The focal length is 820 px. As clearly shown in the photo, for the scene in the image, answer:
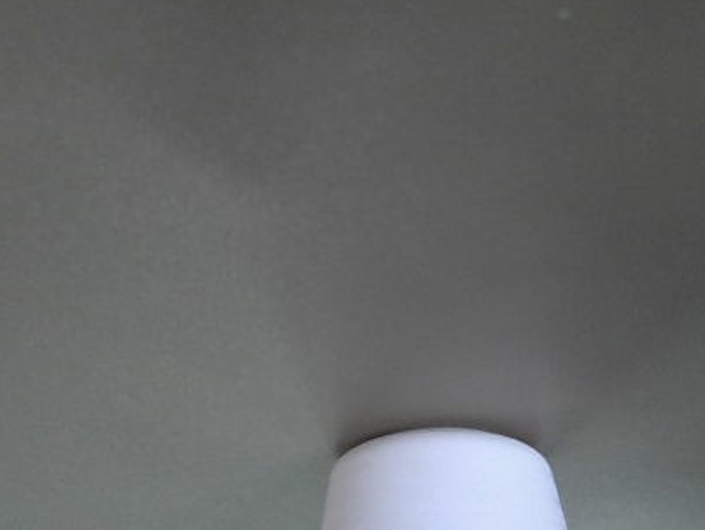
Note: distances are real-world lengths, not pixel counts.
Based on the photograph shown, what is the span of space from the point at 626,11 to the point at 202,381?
0.118m

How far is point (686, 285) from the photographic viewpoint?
14.2cm

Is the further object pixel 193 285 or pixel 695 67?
pixel 193 285

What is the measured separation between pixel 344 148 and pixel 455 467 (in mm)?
98

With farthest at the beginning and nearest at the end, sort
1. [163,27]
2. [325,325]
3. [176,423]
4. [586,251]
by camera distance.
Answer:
1. [176,423]
2. [325,325]
3. [586,251]
4. [163,27]

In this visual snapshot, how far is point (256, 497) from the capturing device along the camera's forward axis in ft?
0.822

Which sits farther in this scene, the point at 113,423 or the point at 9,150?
the point at 113,423

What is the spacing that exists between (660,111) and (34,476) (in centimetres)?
20.1

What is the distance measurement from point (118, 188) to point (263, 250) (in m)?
0.026

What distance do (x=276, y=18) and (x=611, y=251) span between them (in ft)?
0.225

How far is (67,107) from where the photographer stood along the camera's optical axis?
0.107 meters

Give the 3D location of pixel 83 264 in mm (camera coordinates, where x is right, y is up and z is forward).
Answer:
(-46, 0, 139)

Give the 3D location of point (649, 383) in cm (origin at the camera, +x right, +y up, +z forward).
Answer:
(6.4, -2.6, 17.6)

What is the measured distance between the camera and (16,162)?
117mm

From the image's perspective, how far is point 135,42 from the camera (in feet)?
0.323

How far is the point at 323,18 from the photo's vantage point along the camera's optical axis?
0.313ft

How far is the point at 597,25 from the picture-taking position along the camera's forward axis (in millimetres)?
96

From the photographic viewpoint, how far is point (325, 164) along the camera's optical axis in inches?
4.58

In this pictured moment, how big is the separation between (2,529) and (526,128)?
0.839 ft

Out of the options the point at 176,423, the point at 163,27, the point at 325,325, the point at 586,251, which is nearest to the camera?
the point at 163,27

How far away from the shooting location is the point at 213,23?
0.096m

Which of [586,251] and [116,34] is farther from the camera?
[586,251]

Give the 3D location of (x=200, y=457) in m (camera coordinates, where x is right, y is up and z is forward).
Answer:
(-0.041, -0.052, 0.219)
